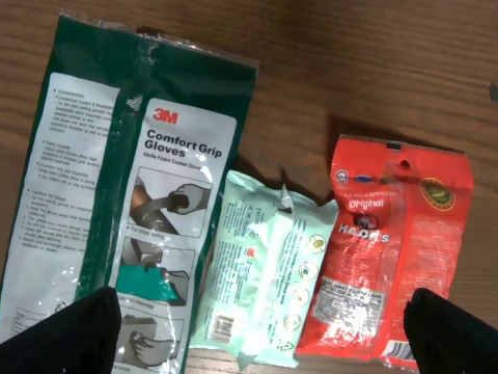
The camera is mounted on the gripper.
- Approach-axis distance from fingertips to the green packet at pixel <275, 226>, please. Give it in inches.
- 4.7 in
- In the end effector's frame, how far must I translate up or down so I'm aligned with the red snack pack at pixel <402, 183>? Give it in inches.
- 1.1 in down
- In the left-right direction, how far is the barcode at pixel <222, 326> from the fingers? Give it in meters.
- 0.025 m left
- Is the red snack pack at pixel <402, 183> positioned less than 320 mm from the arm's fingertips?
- yes
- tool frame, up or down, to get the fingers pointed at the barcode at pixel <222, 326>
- down
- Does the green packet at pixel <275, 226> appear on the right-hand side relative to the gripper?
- yes
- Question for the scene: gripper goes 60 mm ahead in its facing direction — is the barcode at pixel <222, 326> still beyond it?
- yes
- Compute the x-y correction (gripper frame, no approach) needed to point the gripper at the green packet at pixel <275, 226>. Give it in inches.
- 0.4 in right, then 2.0 in down
